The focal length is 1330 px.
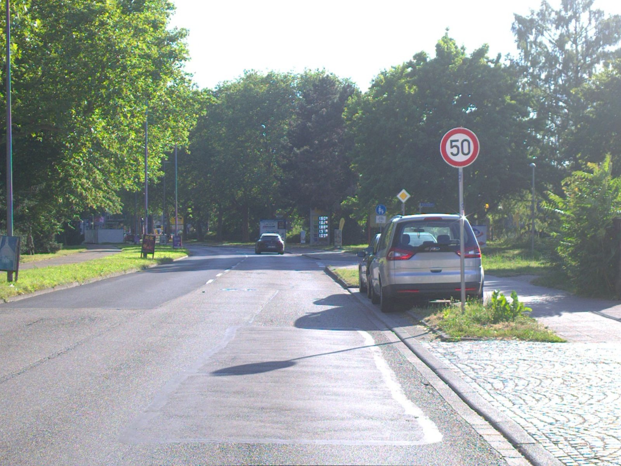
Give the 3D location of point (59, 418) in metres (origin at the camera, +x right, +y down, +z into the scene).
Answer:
(-1.93, 1.42, 10.23)

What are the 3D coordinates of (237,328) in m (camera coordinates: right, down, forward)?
(-1.05, 1.38, 19.30)

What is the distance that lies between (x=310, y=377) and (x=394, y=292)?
428 inches

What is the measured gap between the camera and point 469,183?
76.6 meters

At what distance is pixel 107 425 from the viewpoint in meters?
9.84

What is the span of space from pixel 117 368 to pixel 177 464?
558 cm

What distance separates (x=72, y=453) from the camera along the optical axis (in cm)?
860

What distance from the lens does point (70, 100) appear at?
52.9 meters

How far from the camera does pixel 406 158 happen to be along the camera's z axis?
78.0 metres

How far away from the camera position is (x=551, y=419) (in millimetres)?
10128

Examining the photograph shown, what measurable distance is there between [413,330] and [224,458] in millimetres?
10746

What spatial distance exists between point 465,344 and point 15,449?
872 cm

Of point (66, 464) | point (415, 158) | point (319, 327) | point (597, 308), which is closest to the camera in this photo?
point (66, 464)

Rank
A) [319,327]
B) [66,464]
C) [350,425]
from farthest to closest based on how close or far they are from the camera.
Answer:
[319,327] → [350,425] → [66,464]

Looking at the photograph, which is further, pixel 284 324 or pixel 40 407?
pixel 284 324

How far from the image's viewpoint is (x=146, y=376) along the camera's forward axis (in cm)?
1301

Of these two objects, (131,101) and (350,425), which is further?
(131,101)

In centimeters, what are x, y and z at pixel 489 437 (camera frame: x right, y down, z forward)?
(127, 144, 943)

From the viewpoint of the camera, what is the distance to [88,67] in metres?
53.5

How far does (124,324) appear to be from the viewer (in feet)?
64.7

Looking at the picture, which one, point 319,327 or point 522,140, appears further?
point 522,140

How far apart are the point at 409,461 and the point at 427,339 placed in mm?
9063

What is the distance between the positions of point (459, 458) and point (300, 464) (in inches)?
40.7
